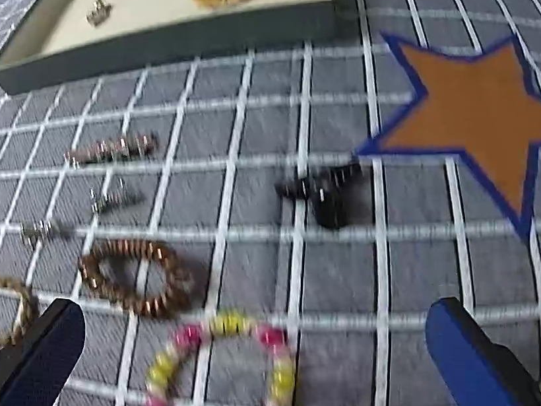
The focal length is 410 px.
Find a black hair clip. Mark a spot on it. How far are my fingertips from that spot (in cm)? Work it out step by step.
Where the fingertips would meet: at (256, 300), depth ≈ 12.9 cm
Black hair clip: at (321, 187), depth ≈ 19.1 cm
Ahead = object depth − fingertip depth = 19.1 − 12.9 = 6.2 cm
Right of the fingertips ≈ 3.1 cm
Down from the fingertips ≈ -3.7 cm
Straight-line distance = √(ahead² + right² + down²) = √(6.2² + 3.1² + (-3.7)²) = 7.9 cm
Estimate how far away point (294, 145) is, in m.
0.222
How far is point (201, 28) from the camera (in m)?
0.256
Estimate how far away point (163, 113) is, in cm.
25.8
